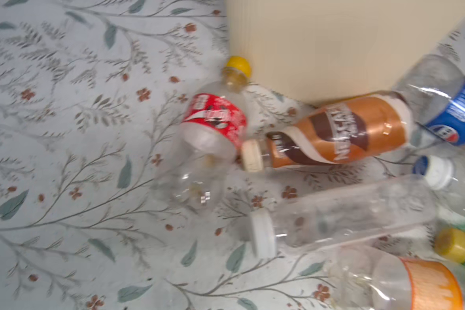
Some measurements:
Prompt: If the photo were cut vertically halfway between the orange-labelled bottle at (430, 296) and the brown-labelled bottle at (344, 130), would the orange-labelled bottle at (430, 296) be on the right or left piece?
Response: Right

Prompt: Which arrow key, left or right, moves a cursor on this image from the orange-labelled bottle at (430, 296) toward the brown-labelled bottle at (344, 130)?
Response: Left

